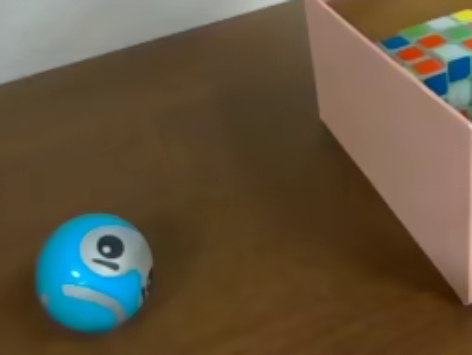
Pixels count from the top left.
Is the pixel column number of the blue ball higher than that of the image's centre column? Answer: no
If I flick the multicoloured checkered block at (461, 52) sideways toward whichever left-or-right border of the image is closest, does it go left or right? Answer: right
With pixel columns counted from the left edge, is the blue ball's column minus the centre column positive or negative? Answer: negative
